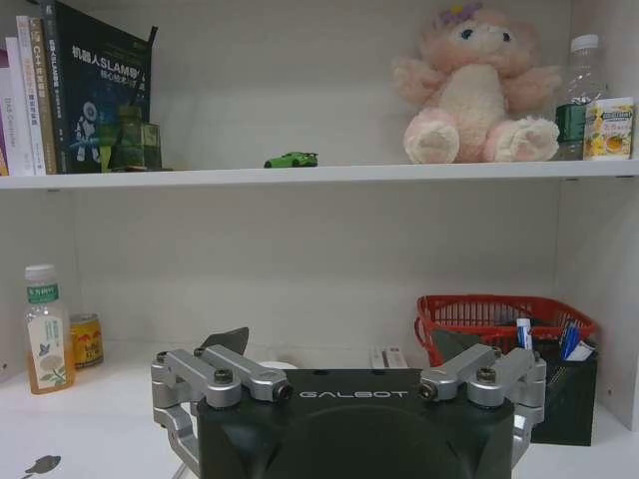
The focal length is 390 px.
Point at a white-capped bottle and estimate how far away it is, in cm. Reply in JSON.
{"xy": [45, 329], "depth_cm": 61.6}
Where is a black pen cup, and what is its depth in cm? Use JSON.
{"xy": [563, 383], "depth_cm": 47.1}
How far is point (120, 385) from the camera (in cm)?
65.1
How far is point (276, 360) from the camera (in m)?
0.714
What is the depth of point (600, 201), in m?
0.570
